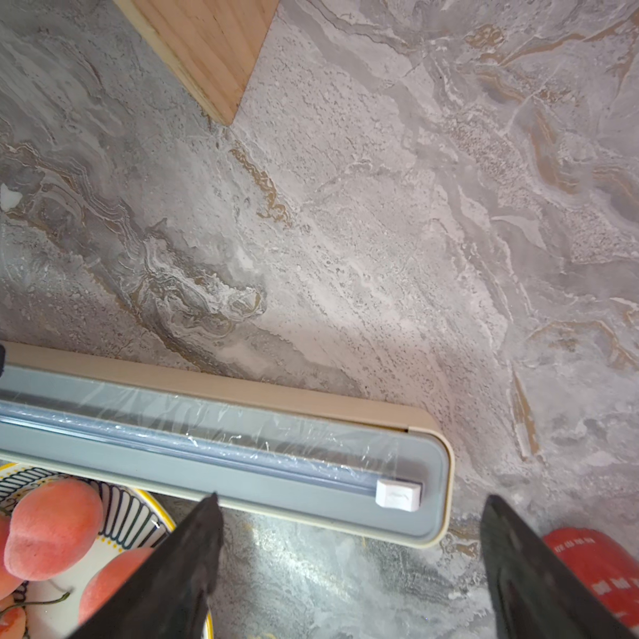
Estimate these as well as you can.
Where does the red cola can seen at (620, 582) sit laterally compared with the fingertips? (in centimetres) 13 centimetres to the right
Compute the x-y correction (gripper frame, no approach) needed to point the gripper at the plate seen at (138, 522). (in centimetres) 14 centimetres to the left; 14 centimetres down
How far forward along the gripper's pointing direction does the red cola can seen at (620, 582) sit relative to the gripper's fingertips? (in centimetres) about 3 centimetres
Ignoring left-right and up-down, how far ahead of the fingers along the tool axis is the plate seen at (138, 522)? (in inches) about 4 inches
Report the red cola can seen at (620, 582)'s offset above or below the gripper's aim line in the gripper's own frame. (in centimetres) 9 centimetres down
